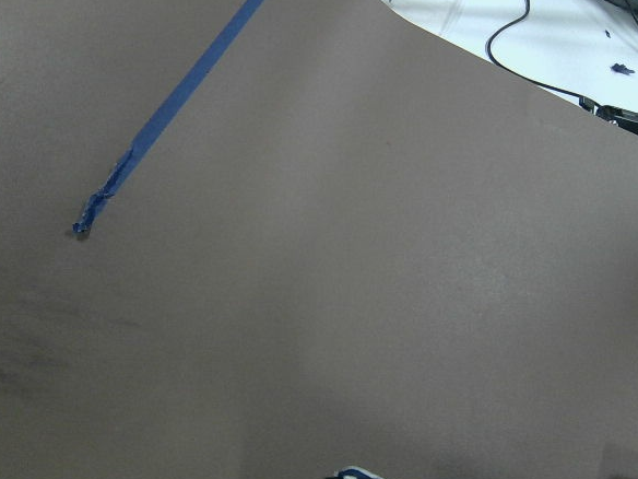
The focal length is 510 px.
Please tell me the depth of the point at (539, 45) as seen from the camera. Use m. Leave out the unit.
0.58
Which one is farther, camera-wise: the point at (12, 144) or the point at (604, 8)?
point at (604, 8)
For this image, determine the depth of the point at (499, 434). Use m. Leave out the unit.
0.25
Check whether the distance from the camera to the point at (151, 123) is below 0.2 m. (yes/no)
No.
